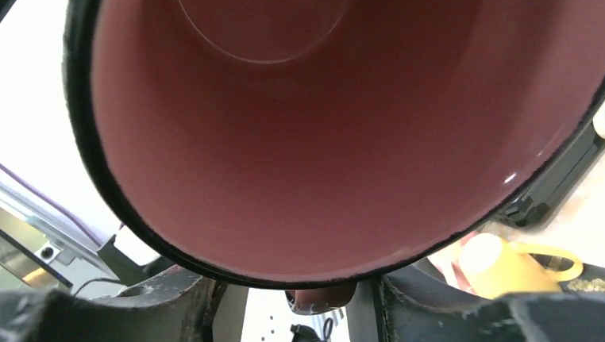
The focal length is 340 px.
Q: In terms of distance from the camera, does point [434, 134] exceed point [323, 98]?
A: No
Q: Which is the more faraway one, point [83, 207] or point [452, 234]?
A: point [83, 207]
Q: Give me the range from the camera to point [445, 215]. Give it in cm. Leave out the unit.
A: 8.0
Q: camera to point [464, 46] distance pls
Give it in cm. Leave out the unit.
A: 8.8
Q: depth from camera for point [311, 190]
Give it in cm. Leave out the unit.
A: 9.1
